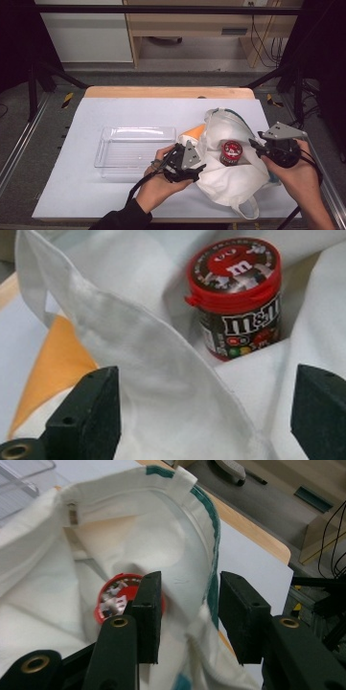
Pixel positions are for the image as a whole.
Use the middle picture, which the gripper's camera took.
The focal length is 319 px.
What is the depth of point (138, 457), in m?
0.17
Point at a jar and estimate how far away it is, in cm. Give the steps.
Location: (236, 298)
Edges: (185, 299), (279, 299)
Span in pixels = 279 - 185 = 94 px
Physical span ~ 6.4 cm
Depth = focal length * physical span / span in pixels = 319 * 6.4 / 94 = 21.7 cm
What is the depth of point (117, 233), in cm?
24.6
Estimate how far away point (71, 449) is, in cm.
6.9
